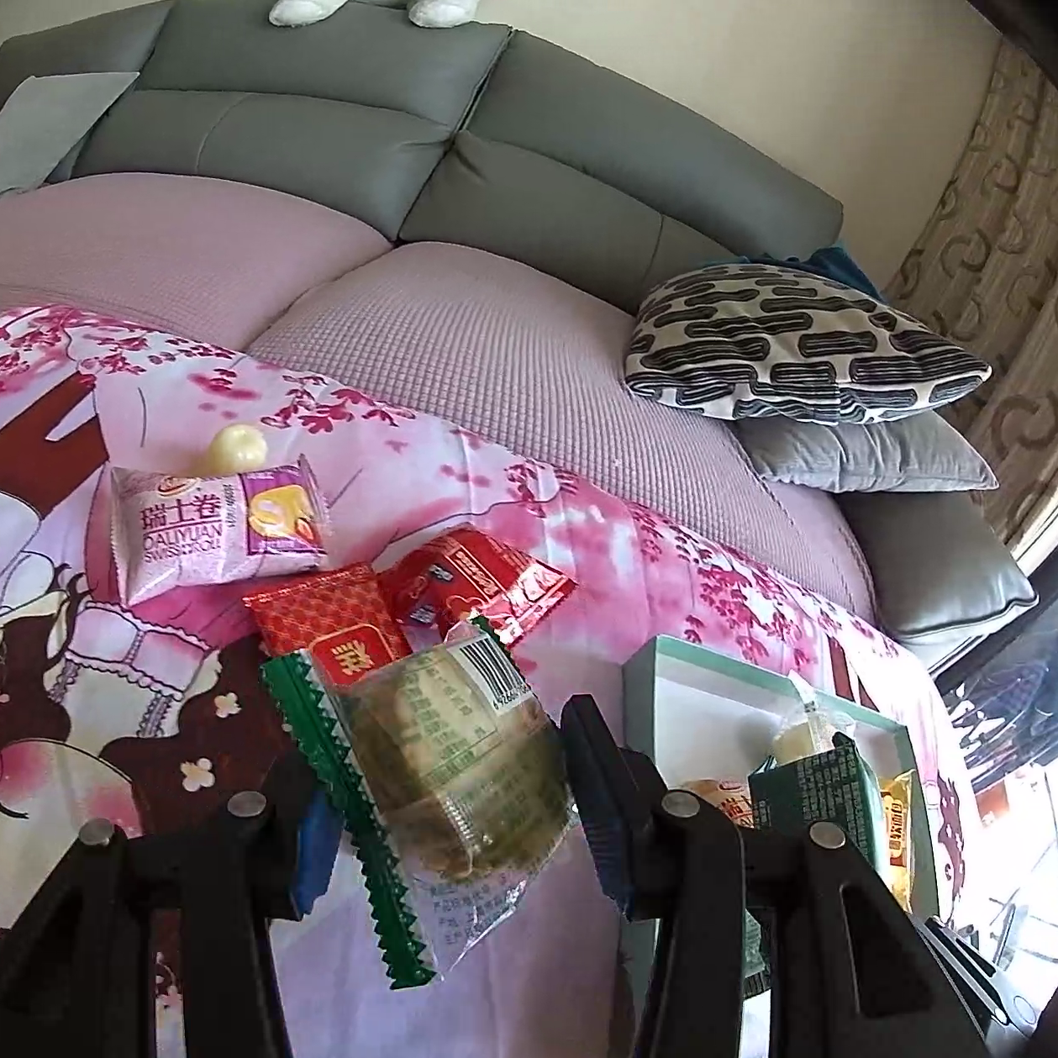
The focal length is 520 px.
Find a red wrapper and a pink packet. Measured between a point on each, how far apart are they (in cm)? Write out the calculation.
Red wrapper: at (461, 576), depth: about 21.0 cm
Pink packet: at (181, 530), depth: about 18.2 cm
Difference across the image: about 11.1 cm
Depth difference = 21.0 - 18.2 = 2.8 cm
Distance = sqrt(difference across the image^2 + depth difference^2) = sqrt(11.1^2 + 2.8^2) = 11.4 cm
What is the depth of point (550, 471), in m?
0.356
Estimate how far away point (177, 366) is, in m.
0.284
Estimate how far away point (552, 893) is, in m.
0.175
